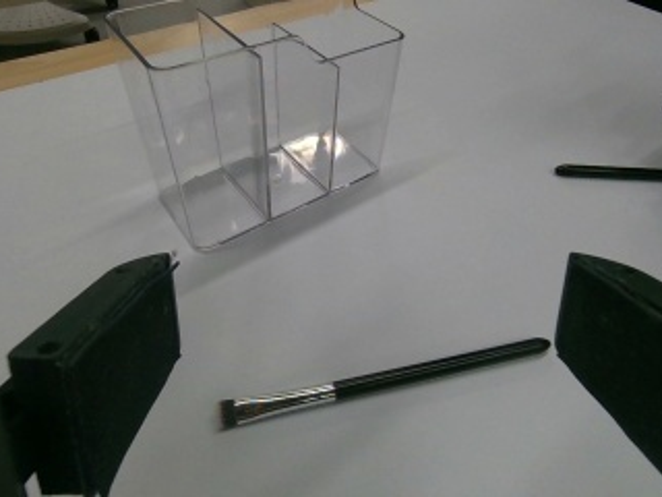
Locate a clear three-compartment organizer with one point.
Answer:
(259, 114)

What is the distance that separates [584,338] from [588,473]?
0.383ft

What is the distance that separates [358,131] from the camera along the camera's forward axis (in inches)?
9.68

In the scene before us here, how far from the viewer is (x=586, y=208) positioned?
27.4 centimetres

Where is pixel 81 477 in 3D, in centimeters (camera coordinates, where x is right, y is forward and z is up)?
(-3.6, 6.3, -3.3)

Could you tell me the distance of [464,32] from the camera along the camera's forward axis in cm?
43.6

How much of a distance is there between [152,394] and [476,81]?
14.43 inches

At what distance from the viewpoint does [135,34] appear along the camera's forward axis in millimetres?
197

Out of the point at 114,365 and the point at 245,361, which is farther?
the point at 245,361

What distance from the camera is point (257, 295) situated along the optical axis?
0.713 ft

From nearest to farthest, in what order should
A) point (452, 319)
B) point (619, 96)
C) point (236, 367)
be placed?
point (236, 367)
point (452, 319)
point (619, 96)

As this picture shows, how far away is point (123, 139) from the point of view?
29.4 centimetres

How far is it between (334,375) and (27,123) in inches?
10.84

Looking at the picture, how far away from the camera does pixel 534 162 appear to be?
30.2 cm

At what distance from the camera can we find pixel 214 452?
0.17 m

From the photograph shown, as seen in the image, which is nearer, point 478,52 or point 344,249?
point 344,249

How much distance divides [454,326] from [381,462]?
0.239ft

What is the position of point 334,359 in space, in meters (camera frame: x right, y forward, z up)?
(0.001, 0.197, -0.049)
